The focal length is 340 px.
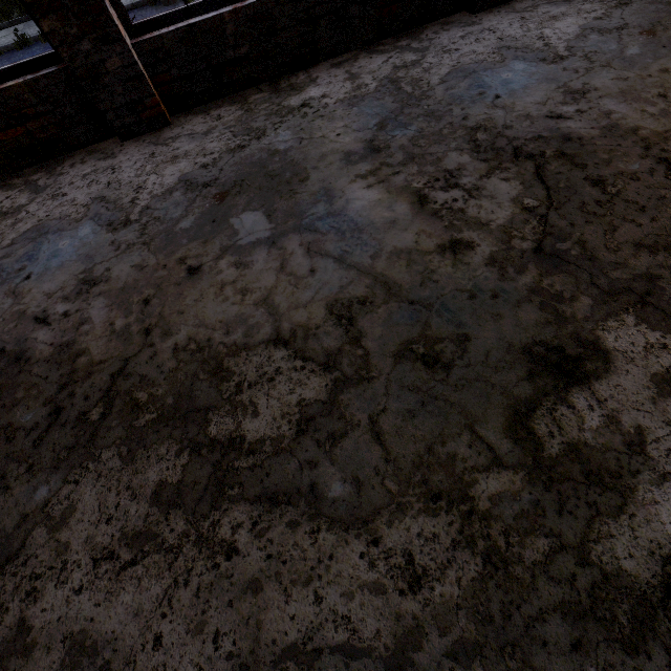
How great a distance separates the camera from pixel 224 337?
2221mm

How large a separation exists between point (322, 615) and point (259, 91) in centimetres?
486

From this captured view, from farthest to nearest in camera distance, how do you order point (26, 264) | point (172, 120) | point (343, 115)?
point (172, 120), point (343, 115), point (26, 264)

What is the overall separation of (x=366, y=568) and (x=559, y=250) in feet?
7.11

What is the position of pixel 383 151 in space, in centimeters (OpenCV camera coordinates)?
(43, -164, 299)

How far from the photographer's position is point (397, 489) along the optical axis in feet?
5.28

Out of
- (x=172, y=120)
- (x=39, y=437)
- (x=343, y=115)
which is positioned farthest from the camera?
(x=172, y=120)

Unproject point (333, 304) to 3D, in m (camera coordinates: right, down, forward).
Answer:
(-0.01, -0.20, 2.22)

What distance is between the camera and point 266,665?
1.36 meters

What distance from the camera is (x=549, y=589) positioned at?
1344 mm

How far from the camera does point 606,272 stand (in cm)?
204

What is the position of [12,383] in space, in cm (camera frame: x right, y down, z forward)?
(-221, 33, 229)

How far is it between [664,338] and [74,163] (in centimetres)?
542

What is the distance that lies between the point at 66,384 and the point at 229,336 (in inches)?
44.1

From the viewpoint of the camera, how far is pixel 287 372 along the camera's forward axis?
6.61 feet

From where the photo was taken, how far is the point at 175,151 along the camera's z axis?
140 inches

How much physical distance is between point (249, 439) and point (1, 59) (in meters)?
15.9

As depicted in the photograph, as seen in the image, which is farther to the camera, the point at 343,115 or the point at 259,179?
the point at 343,115

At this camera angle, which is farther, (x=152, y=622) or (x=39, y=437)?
(x=39, y=437)

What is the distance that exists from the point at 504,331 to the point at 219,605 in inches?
77.8

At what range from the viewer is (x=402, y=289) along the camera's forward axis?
2.20 m

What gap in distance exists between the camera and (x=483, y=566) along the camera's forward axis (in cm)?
141

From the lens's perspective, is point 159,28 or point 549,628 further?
point 159,28
